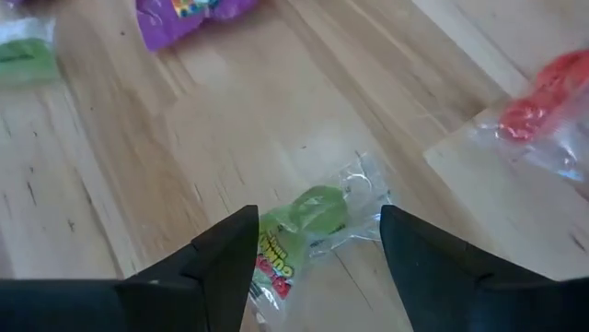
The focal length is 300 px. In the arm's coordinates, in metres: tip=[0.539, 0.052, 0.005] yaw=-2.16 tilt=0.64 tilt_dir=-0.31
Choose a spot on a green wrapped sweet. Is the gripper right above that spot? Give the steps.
Green wrapped sweet: pixel (308, 221)
Where the gripper would land: (327, 222)
Offset right in the image ≈ -0.007 m
Offset up in the image ≈ 0.000 m
Image right, in the arm's axes = (cos(yaw), sin(yaw)) = (cos(-2.16), sin(-2.16)) = (-0.556, -0.831)
Image up, in the arm's axes = (-sin(yaw), cos(yaw)) = (0.831, -0.556)
Move = offset right · image right + offset up · image up = -0.007 · (-0.556, -0.831) + 0.000 · (0.831, -0.556) = (0.004, 0.006) m
Target = tip + move = (0.539, 0.052) + (0.004, 0.006) = (0.543, 0.058) m
Distance to move = √(0.004² + 0.006²) = 0.007 m
Lined up (within 0.02 m)? 0.007 < 0.02, so yes
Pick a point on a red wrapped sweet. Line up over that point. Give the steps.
Red wrapped sweet: pixel (544, 97)
Where the gripper would land: (327, 222)
Offset right in the image ≈ 0.086 m
Offset up in the image ≈ 0.047 m
Image right, in the arm's axes = (cos(yaw), sin(yaw)) = (cos(-2.16), sin(-2.16)) = (-0.556, -0.831)
Image up, in the arm's axes = (-sin(yaw), cos(yaw)) = (0.831, -0.556)
Move = offset right · image right + offset up · image up = 0.086 · (-0.556, -0.831) + 0.047 · (0.831, -0.556) = (-0.009, -0.098) m
Target = tip + move = (0.539, 0.052) + (-0.009, -0.098) = (0.530, -0.046) m
Distance to move = √((-0.009)² + (-0.098)²) = 0.098 m
Lined up already (within 0.02 m)? 0.098 ≥ 0.02, so no
